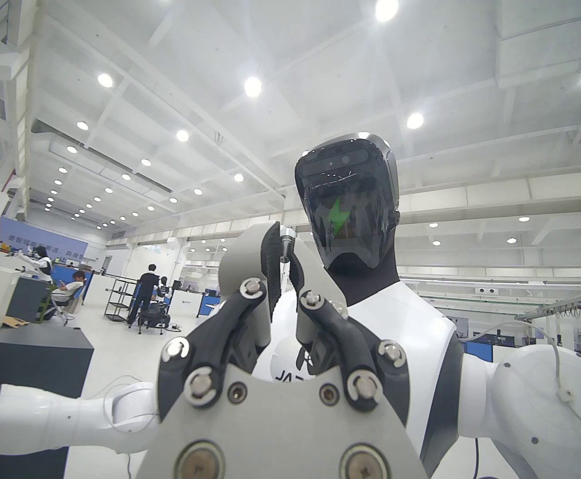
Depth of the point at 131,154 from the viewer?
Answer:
approx. 496 centimetres
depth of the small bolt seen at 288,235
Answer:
approx. 13 centimetres
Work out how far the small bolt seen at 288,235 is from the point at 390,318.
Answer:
approx. 23 centimetres
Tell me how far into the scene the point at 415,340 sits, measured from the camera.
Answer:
approx. 25 centimetres
